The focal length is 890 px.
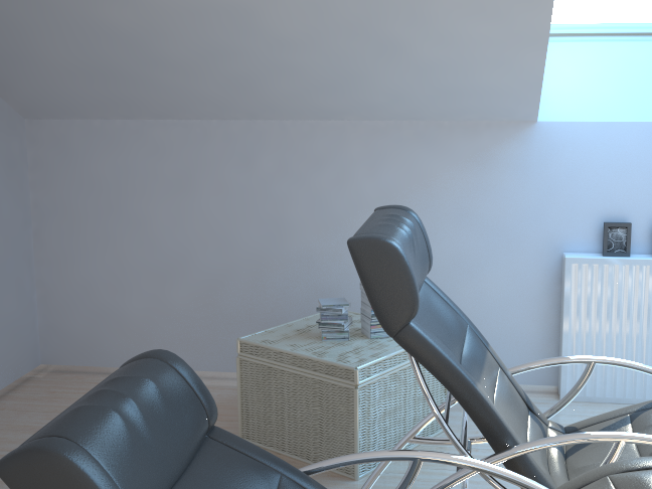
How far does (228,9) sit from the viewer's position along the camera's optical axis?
12.7 ft

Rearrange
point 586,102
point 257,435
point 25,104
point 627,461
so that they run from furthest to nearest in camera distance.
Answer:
1. point 25,104
2. point 586,102
3. point 257,435
4. point 627,461

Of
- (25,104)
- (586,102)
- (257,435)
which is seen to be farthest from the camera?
(25,104)

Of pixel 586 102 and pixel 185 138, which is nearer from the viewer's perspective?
pixel 586 102

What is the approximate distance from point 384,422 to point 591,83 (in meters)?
2.13

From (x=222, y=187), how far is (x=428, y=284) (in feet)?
6.56

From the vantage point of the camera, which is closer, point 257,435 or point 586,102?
point 257,435

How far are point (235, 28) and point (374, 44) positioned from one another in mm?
631

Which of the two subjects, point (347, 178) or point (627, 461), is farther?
point (347, 178)

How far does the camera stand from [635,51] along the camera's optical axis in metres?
4.73

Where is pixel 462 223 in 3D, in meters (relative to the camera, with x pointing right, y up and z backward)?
(0.75, 0.11, -4.85)

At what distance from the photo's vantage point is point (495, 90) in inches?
173

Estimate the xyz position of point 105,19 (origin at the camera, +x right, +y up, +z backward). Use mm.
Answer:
(-991, 1012, -4048)

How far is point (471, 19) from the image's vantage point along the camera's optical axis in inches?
149

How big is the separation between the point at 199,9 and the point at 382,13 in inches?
31.4

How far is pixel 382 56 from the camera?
13.6ft

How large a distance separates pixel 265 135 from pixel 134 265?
1.10m

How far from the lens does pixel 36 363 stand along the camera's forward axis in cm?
541

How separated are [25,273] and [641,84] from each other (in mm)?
3605

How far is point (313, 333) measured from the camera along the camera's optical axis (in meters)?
4.35

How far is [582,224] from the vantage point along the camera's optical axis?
473 centimetres

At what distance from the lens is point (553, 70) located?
4766 millimetres

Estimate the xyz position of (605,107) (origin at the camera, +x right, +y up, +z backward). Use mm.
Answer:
(1476, 726, -4643)
